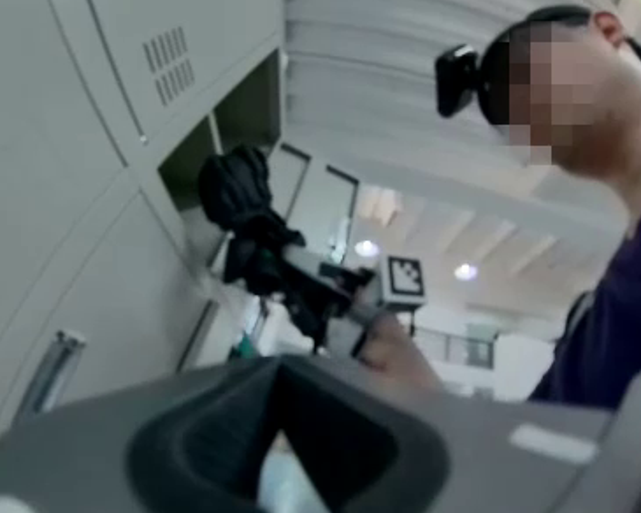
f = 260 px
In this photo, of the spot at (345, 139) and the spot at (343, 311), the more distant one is the spot at (345, 139).
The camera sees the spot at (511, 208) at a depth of 1.77 m.
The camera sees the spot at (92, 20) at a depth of 0.10 m.
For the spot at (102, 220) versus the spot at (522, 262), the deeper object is the spot at (522, 262).
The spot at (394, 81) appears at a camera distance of 1.42 m.
